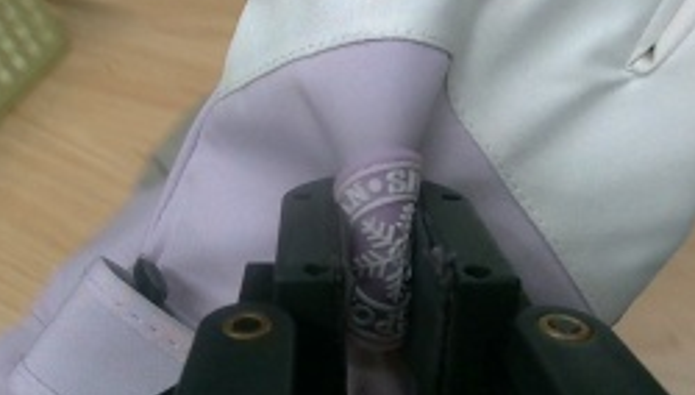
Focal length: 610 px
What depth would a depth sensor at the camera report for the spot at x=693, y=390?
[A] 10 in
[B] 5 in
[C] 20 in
A
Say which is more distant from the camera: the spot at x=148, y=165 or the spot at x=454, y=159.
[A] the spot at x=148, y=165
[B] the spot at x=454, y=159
A
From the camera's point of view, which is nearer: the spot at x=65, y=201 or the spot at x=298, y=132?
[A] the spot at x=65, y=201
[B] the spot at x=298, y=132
B
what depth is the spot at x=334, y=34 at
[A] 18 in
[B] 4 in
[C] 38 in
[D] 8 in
B
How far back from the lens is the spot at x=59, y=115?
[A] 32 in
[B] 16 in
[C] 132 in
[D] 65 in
B
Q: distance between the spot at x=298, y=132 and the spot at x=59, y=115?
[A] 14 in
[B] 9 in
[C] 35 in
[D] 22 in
A
